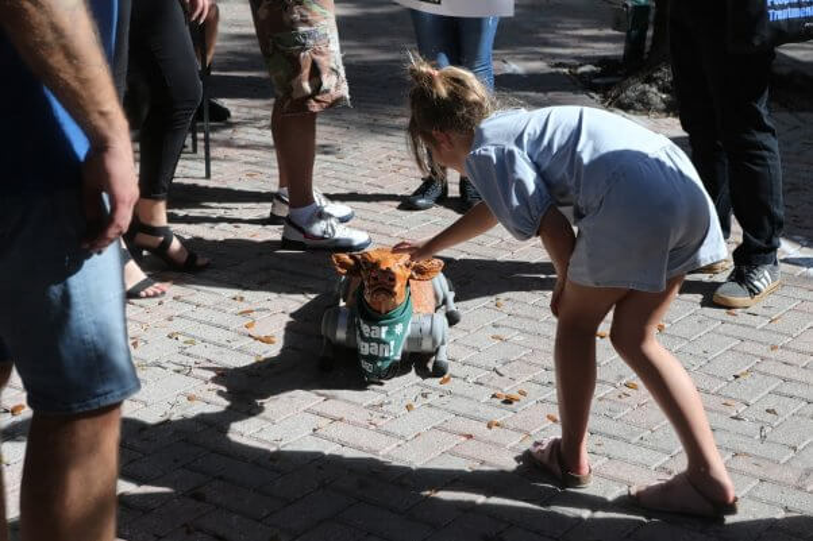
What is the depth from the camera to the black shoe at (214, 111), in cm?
840.6
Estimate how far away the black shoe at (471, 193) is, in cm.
668.4
